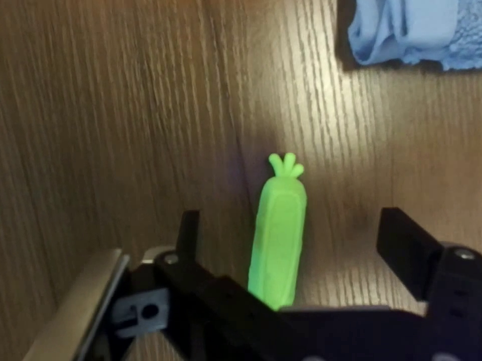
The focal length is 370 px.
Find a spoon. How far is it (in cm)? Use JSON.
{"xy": [279, 235], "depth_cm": 16.6}
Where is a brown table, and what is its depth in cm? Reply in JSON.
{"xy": [57, 125], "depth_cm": 17.9}
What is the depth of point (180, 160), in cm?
18.0
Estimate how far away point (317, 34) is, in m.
0.17
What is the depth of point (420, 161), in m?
0.18
